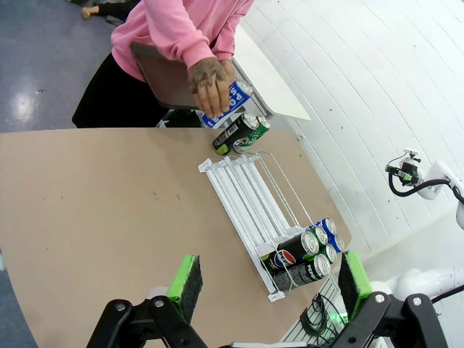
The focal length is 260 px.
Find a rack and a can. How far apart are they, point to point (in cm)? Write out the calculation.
Rack: at (259, 212), depth ~ 71.1 cm
Can: at (242, 127), depth ~ 67.5 cm
Offset across the image ~ 23.0 cm
Depth offset = 71.1 - 67.5 = 3.6 cm
Straight-line distance = sqrt(offset across the image**2 + depth offset**2) = sqrt(23.0**2 + 3.6**2) = 23.3 cm
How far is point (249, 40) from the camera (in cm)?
170.4
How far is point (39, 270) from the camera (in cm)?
29.5
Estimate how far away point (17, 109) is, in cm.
114.1
